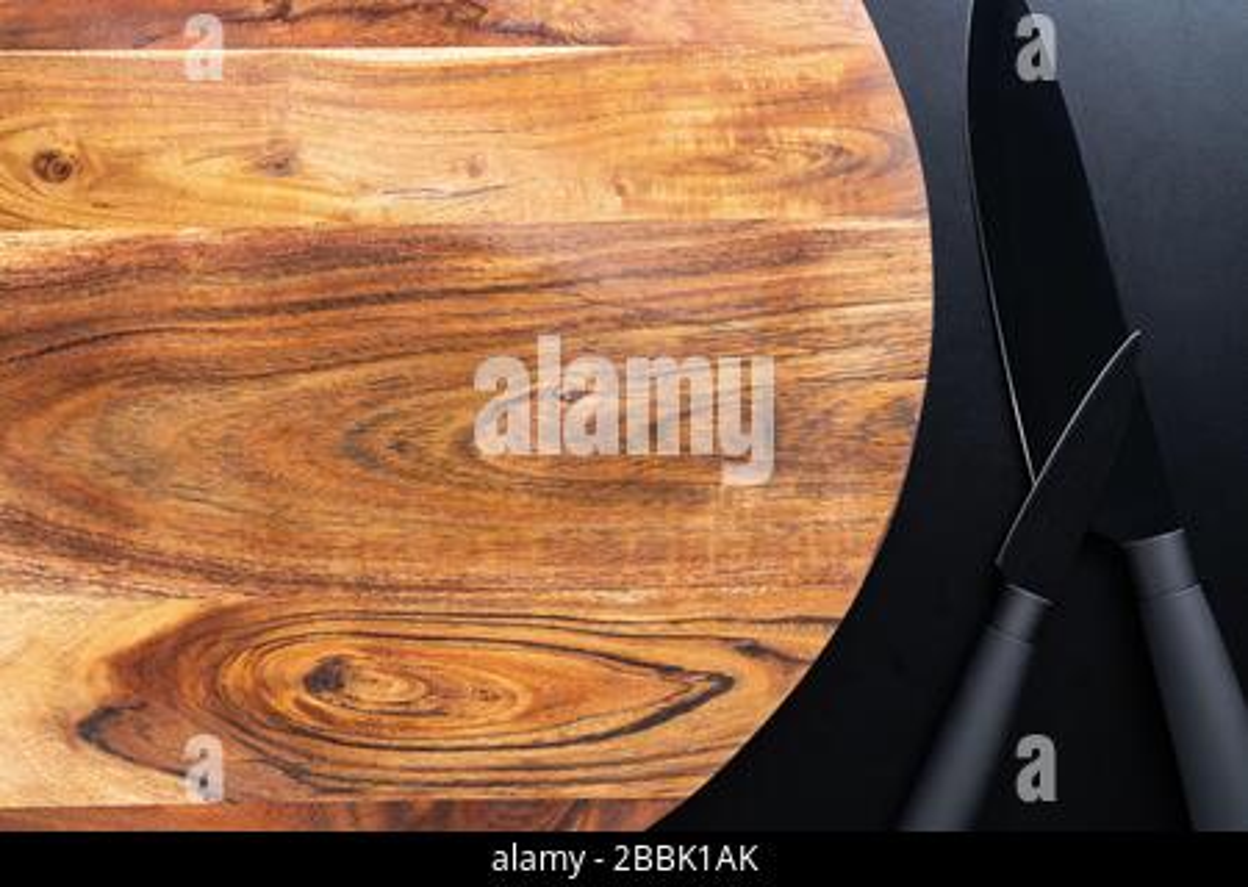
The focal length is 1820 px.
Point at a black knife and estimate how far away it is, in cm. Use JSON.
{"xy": [1024, 602], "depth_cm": 60.9}
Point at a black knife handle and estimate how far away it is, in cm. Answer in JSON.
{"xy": [977, 719], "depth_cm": 60.8}
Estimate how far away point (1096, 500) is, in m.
0.618
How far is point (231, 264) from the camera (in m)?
0.578
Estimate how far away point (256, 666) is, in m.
0.570
